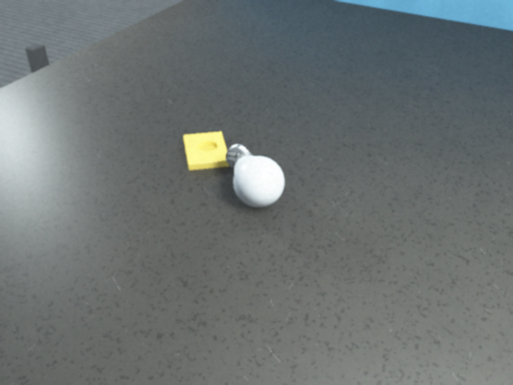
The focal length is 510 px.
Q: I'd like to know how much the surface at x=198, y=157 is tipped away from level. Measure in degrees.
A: 1 degree
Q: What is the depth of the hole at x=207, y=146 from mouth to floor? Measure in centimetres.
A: 0.7 cm
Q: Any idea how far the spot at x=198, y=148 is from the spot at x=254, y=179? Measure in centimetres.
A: 13.0 cm
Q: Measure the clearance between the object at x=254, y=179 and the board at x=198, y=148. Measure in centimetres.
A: 1.7 cm
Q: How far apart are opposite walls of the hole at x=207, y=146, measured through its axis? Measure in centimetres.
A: 2.3 cm
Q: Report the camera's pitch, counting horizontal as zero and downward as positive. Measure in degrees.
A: 38 degrees
